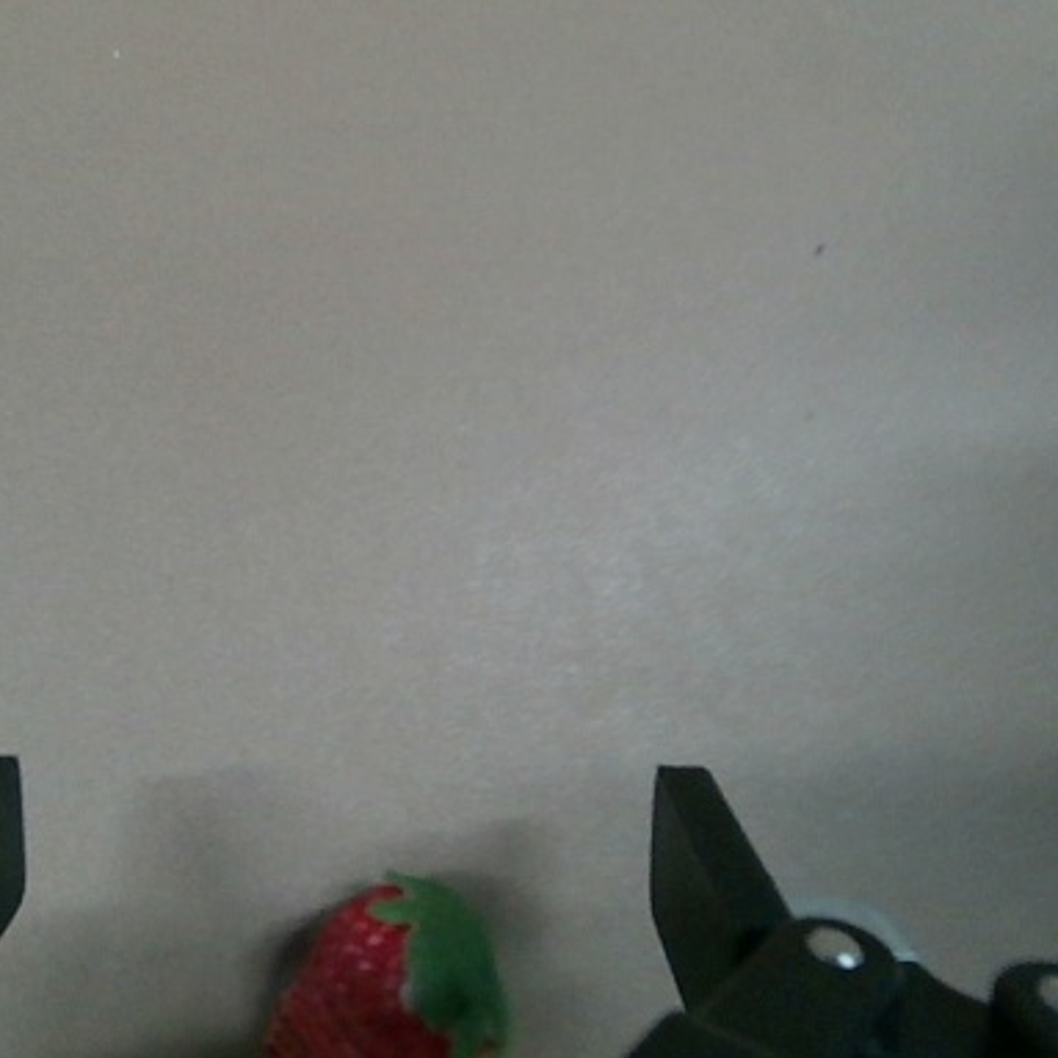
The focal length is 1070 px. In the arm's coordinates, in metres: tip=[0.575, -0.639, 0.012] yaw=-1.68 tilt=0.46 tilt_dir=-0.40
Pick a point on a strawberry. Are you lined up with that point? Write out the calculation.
Strawberry: at (393, 993)
Going straight down, the gripper lands at: (332, 827)
Gap right in the picture ≈ 0.009 m
Gap up in the picture ≈ -0.023 m
Picture right, in the arm's axes = (cos(yaw), sin(yaw)) = (cos(-1.68), sin(-1.68)) = (-0.109, -0.994)
Picture up, in the arm's axes = (-sin(yaw), cos(yaw)) = (0.994, -0.109)
Move = gap right * picture right + gap up * picture up = 0.009 * (-0.109, -0.994) + (-0.023) * (0.994, -0.109) = (-0.024, -0.006) m
Target = tip + move = (0.575, -0.639) + (-0.024, -0.006) = (0.551, -0.645) m
Distance to move = sqrt((-0.024)^2 + (-0.006)^2) = 0.025 m
Lined up (within 0.02 m)? 0.025 >= 0.02, so no
